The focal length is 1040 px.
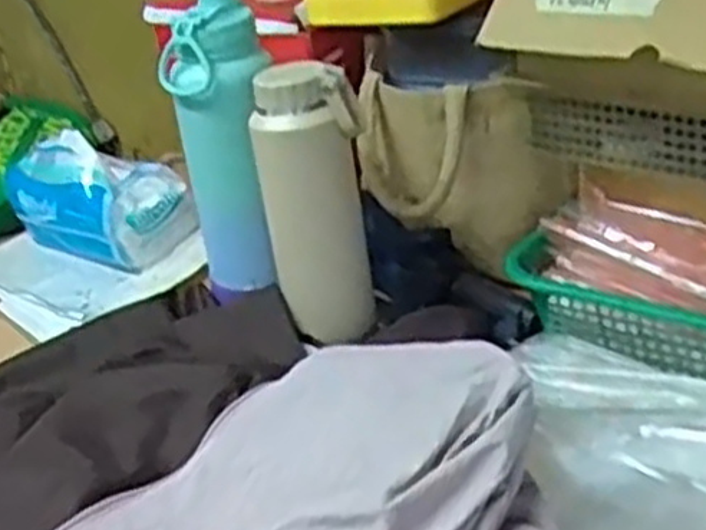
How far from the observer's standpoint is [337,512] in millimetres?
588

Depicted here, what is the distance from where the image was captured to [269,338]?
2.611 ft

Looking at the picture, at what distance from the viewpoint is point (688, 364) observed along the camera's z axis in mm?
751

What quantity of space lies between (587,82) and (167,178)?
0.52m

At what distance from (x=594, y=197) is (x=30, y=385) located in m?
0.47

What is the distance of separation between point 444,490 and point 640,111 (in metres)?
0.28

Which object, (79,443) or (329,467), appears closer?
(329,467)

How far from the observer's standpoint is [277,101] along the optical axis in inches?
30.21

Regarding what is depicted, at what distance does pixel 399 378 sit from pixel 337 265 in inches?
7.13

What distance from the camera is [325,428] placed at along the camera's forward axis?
25.83 inches

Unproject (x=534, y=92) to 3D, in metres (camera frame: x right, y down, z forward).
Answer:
(0.129, -0.122, 0.752)

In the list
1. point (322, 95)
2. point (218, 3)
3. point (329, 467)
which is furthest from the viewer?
point (218, 3)

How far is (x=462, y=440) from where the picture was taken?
0.61 metres

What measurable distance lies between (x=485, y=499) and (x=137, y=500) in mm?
224

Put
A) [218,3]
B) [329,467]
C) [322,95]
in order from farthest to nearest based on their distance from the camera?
[218,3], [322,95], [329,467]

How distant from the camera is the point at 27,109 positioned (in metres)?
1.50

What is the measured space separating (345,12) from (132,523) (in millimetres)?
511

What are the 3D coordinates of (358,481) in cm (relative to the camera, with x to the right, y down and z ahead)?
(0.3, 12.5, 60.3)

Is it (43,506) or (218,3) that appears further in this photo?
(218,3)

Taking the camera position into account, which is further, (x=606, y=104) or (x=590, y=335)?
(x=590, y=335)

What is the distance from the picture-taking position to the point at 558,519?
639 millimetres

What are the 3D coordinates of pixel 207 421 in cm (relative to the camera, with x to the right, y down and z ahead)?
(-10.1, 10.8, 71.7)

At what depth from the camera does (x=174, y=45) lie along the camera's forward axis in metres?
0.85
